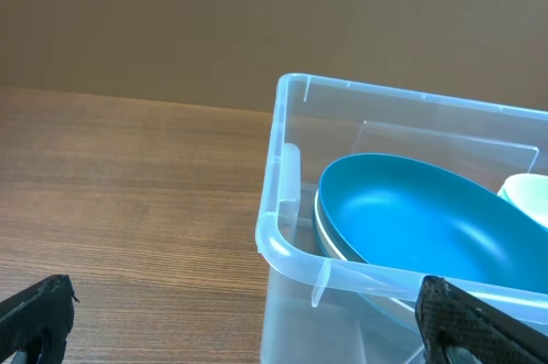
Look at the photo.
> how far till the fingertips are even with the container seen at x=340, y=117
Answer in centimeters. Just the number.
29.8
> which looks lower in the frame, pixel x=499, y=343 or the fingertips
pixel x=499, y=343
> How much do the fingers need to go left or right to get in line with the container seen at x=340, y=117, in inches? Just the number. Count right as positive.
4.0
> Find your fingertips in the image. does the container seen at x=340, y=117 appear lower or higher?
higher
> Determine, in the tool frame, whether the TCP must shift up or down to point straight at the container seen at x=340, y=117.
down
